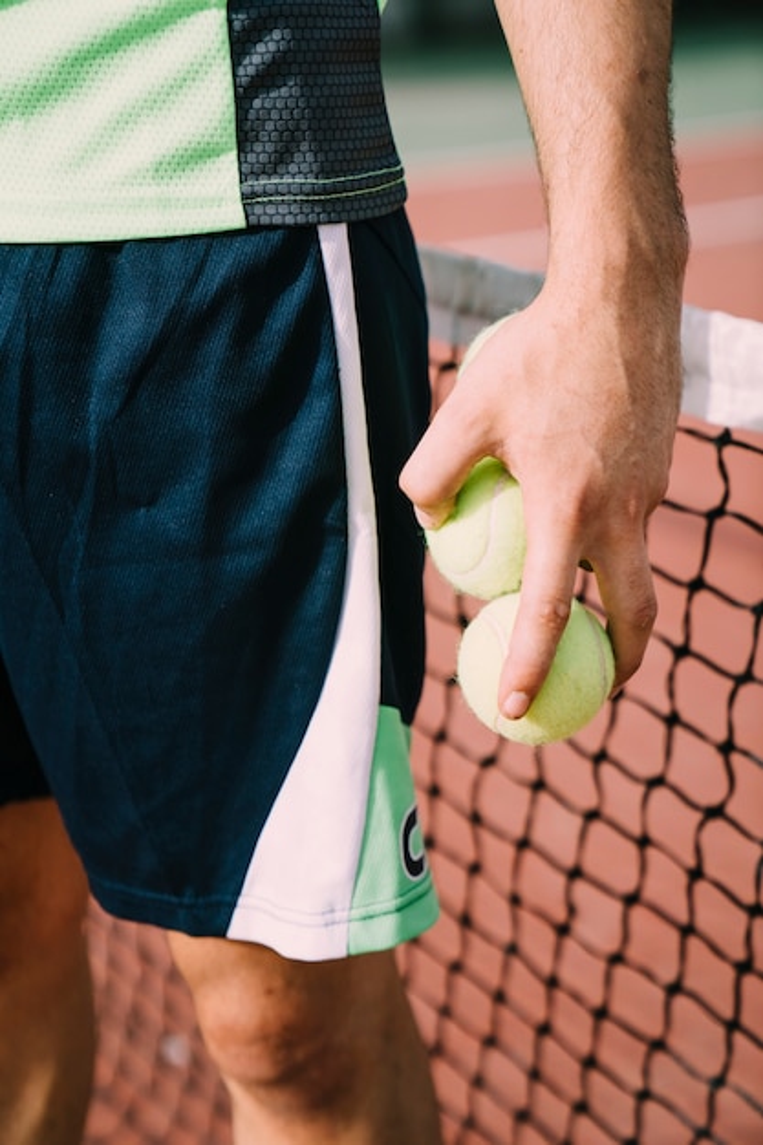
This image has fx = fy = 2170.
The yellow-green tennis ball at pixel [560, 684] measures 67 mm across.
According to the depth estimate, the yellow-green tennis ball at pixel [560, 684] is 932 mm from the camera.
